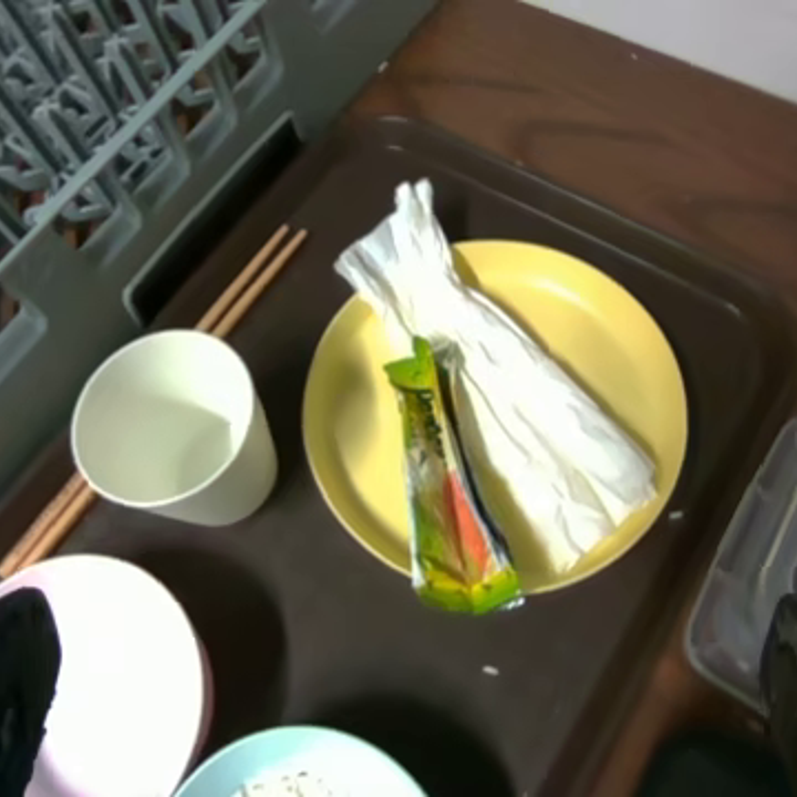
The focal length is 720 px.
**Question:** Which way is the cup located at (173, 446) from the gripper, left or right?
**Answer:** Left.

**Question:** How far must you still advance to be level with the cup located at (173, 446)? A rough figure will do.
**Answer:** 0.23 metres.

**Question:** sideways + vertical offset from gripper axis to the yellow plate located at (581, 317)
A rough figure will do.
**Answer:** 0.09 metres right / 0.05 metres down.

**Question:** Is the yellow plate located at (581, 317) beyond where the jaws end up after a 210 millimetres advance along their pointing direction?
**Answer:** Yes.

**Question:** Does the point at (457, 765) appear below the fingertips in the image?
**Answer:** Yes.

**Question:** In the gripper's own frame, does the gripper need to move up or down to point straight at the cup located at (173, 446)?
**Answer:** Down.

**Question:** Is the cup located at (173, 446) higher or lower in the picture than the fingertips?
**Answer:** Higher.

